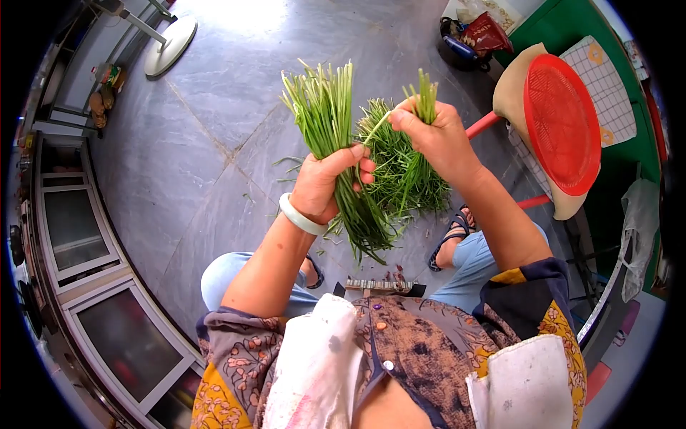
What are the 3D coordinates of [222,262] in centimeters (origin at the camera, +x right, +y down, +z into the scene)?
(-19.4, 8.8, 31.6)

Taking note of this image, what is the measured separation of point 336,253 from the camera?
74.6 centimetres

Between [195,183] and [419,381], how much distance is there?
0.932m

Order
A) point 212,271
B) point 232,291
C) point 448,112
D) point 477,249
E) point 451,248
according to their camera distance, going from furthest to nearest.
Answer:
point 451,248 > point 477,249 > point 212,271 > point 232,291 > point 448,112

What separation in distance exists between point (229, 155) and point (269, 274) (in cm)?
64.2

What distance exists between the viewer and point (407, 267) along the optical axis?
28.83 inches

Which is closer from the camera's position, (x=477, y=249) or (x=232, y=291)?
(x=232, y=291)

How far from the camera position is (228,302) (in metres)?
0.247

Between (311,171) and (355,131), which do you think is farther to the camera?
(355,131)

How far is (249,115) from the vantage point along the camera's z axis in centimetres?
71.4

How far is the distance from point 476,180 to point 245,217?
2.397 ft

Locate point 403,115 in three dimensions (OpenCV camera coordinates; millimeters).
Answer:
(72, -107, 228)

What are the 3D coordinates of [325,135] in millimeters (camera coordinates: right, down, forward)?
(-18, -89, 252)

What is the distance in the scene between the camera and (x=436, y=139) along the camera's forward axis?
0.686 ft

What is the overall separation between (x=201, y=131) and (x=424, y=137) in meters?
0.865

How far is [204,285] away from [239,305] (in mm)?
109

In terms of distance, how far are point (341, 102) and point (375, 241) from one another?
220 millimetres

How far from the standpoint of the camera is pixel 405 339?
0.207 m

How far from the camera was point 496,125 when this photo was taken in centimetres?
68.1

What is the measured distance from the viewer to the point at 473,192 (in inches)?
8.91

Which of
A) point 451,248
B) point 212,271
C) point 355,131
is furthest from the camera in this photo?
point 355,131

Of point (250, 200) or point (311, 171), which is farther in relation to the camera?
point (250, 200)

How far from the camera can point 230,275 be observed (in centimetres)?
30.4
